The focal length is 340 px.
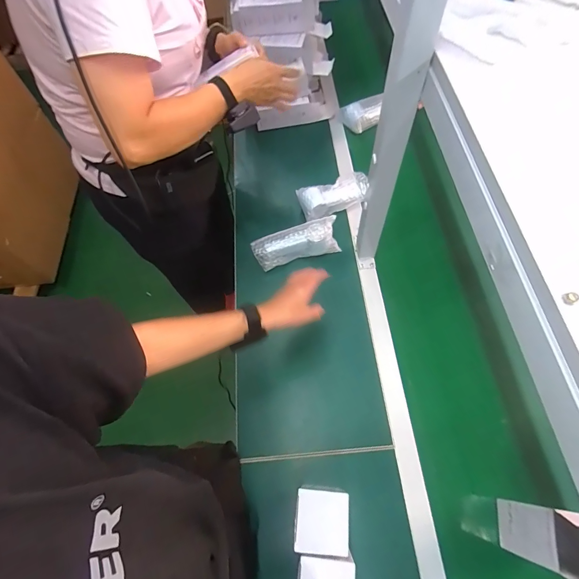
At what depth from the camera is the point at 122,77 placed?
1.589ft

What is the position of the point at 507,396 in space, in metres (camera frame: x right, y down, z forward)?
(0.432, 0.211, 0.681)

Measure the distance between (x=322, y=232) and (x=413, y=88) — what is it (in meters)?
0.375

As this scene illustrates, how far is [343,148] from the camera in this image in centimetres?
106.2

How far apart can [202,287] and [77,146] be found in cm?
51.4

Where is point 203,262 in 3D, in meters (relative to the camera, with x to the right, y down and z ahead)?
(-0.263, -0.081, 1.047)

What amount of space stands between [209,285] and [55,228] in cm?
106.1

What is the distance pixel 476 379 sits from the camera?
72.0 centimetres

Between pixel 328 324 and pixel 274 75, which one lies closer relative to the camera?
pixel 274 75

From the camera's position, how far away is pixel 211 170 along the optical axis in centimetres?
76.7

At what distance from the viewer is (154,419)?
721 millimetres

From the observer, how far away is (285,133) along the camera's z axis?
1.074m

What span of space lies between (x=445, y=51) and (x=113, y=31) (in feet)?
1.386

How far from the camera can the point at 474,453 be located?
0.667m

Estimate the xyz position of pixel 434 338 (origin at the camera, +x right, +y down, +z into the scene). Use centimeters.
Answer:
(33.1, 11.2, 78.2)

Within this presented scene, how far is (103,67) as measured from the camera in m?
0.474

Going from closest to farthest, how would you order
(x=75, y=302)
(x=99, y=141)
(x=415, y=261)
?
1. (x=75, y=302)
2. (x=99, y=141)
3. (x=415, y=261)

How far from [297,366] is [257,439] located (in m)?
0.175

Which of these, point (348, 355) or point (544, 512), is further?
point (348, 355)

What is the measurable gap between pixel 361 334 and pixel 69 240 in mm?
1651

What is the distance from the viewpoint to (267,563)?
0.639 meters

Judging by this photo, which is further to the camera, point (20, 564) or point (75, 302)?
point (75, 302)

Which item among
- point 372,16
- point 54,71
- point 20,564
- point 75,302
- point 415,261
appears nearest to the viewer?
point 20,564
